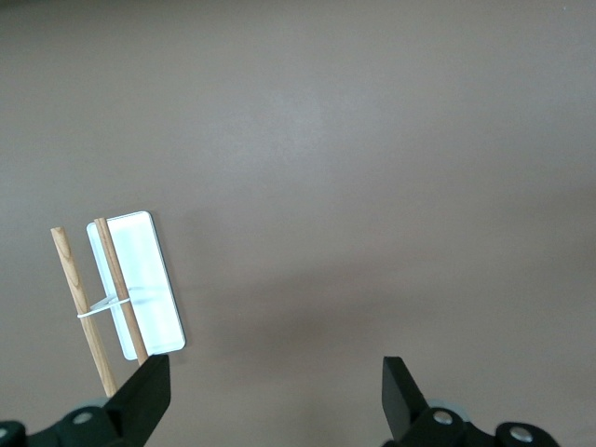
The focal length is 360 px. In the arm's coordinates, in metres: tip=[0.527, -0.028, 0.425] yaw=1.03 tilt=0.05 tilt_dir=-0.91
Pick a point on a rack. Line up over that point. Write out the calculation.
Rack: pixel (119, 291)
Spot straight below the gripper: (299, 231)
Gap right in the image ≈ -0.243 m
Gap up in the image ≈ -0.061 m
Image right, in the arm's axes = (cos(yaw), sin(yaw)) = (cos(1.03), sin(1.03)) = (0.515, 0.857)
Image up, in the arm's axes = (-sin(yaw), cos(yaw)) = (-0.857, 0.515)
Move = gap right × image right + gap up × image up = -0.243 × (0.515, 0.857) + (-0.061) × (-0.857, 0.515) = (-0.073, -0.240) m
New position = tip + move = (0.527, -0.028) + (-0.073, -0.240) = (0.454, -0.268) m
Length of the move = √((-0.073)² + (-0.240)²) = 0.251 m
Lined up to begin with (within 0.02 m)? 0.251 ≥ 0.02, so no
